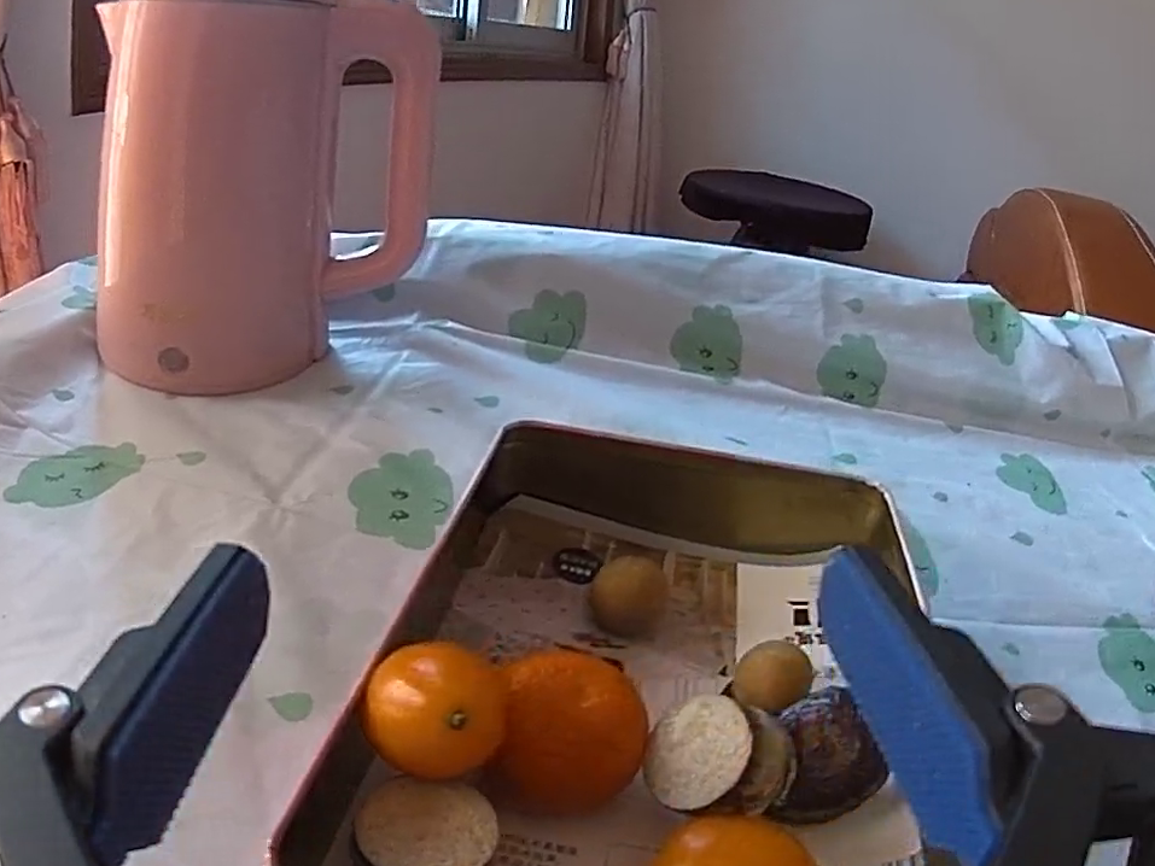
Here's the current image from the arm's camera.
Prompt: Set the gripper width for the small yellow fruit located at (631, 589): how wide is it, in meters? Roughly is fine.
Response: roughly 0.03 meters

Prompt: Which one is deeper in the image, the pink kettle located at (222, 273) or the small yellow fruit located at (631, 589)?
Response: the pink kettle

Prompt: How far apart, point to point, are the small yellow fruit located at (631, 589) and the pink kettle located at (222, 273), in meters? Roughly is fine.
Response: roughly 0.25 meters

